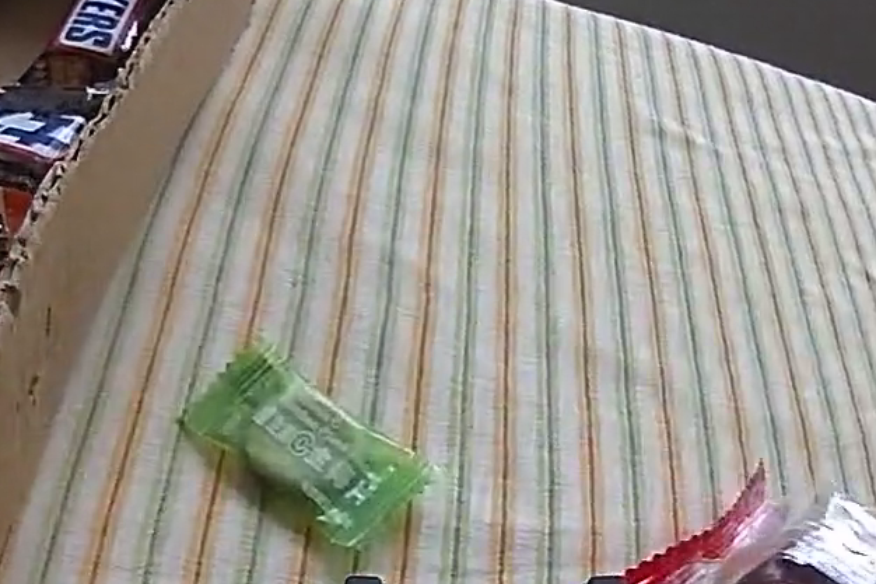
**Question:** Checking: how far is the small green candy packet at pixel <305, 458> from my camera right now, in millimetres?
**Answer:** about 157 millimetres

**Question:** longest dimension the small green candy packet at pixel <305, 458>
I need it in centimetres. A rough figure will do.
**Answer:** about 5 centimetres

